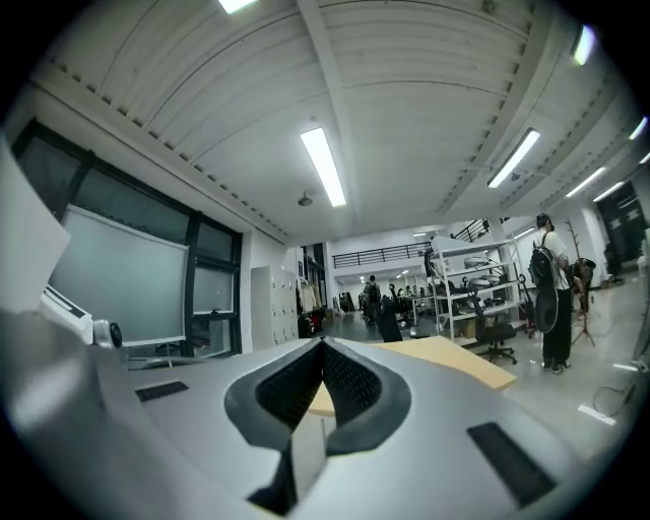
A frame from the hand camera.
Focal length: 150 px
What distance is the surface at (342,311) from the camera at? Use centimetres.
~549.4 cm

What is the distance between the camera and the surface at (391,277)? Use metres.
~5.074 m

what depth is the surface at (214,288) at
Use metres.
~2.041 m

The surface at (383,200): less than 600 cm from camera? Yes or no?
yes

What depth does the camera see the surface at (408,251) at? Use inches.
~193.9 in

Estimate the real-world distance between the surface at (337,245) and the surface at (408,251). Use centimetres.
~253.8 cm

